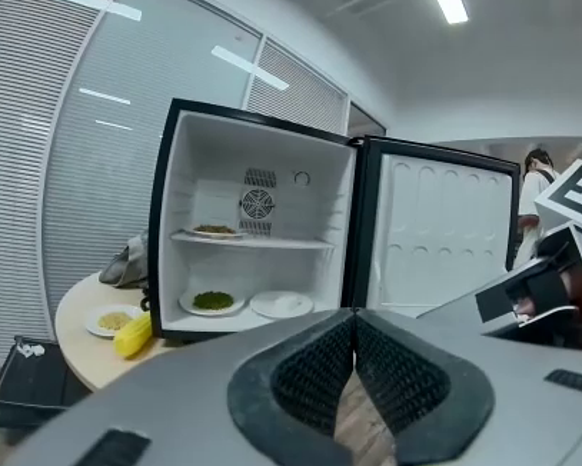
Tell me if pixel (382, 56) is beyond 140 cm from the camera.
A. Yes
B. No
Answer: A
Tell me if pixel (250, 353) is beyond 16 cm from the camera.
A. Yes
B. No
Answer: B
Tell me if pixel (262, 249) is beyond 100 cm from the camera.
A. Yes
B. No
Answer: B
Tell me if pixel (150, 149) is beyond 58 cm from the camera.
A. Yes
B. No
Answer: A
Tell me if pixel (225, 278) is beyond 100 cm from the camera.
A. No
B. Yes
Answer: A
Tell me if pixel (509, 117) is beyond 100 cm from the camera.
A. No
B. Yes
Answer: B
